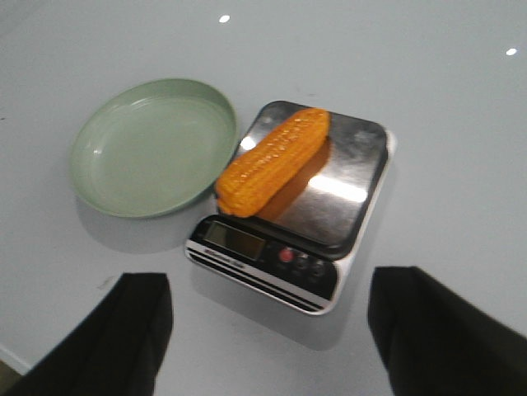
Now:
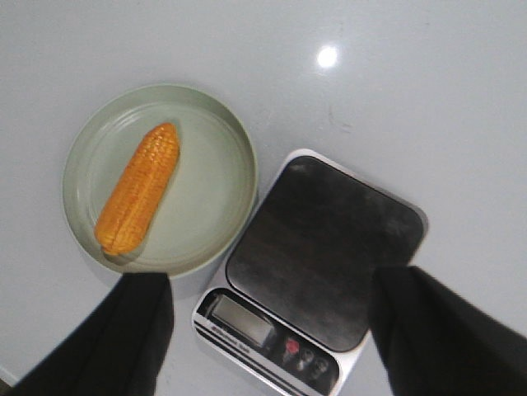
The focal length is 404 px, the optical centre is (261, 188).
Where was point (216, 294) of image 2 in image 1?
[208, 221]
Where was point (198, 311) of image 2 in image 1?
[191, 238]
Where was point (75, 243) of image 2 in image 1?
[76, 217]
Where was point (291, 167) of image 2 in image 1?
[267, 110]
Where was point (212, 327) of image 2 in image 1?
[205, 250]
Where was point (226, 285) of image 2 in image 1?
[218, 214]
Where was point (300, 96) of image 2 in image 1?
[273, 82]
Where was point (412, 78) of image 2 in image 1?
[362, 58]
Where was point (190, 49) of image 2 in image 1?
[182, 68]
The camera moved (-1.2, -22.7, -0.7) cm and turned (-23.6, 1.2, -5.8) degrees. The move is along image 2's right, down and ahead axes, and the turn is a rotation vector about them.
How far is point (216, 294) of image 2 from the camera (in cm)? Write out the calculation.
Match in image 1: (208, 221)
Lens distortion: small
With the camera's turn undone = (208, 221) rotated by (23.6, -1.2, 5.8) degrees = (202, 43)
Shift in y = 43 - 294 = -251 px
Pixels from centre = 43 - 188 = -145 px
Depth = (focal length · move down - pixels from centre · move ahead) / shift = (404 · (-22.7) - (-145) · (-0.7)) / (-251) = (-9170.8 - 101.5) / (-251) = -9272.3 / (-251) = 36.9 cm
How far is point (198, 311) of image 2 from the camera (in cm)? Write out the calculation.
Match in image 1: (191, 238)
Lens distortion: small
With the camera's turn undone = (191, 238) rotated by (23.6, -1.2, 5.8) degrees = (183, 60)
Shift in y = 60 - 311 = -251 px
Pixels from centre = 60 - 188 = -128 px
Depth = (focal length · move down - pixels from centre · move ahead) / shift = (404 · (-22.7) - (-128) · (-0.7)) / (-251) = (-9170.8 - 89.6) / (-251) = -9260.4 / (-251) = 36.9 cm
